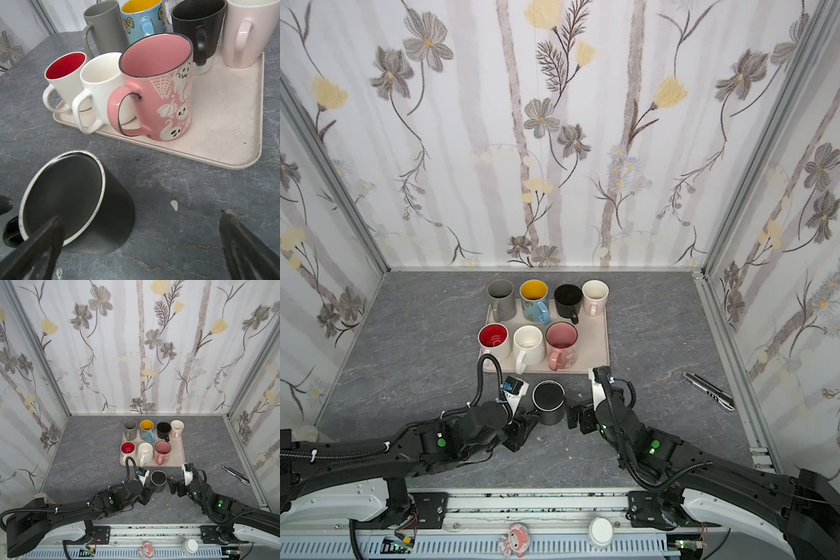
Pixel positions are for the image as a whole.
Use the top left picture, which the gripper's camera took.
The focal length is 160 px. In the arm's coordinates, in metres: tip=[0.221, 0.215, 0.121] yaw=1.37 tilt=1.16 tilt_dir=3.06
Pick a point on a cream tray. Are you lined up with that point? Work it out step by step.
Cream tray: at (226, 121)
Where the gripper would land if it went straight down: (165, 245)
Offset right in the picture ≈ 0.112 m
Offset up in the picture ≈ 0.150 m
Picture right, in the arm's axes = (cos(yaw), sin(yaw)) = (cos(1.37), sin(1.37)) = (0.199, 0.980)
Picture up, in the arm's axes = (-sin(yaw), cos(yaw)) = (-0.980, 0.199)
Move = offset right × picture right + offset up × picture up = 0.112 × (0.199, 0.980) + 0.150 × (-0.980, 0.199) = (-0.125, 0.140) m
Goal = tip + move = (0.221, 0.215) + (-0.125, 0.140) = (0.096, 0.355) m
Length of the move = √((-0.125)² + 0.140²) = 0.188 m
Lined up (within 0.02 m)? 0.188 ≥ 0.02, so no
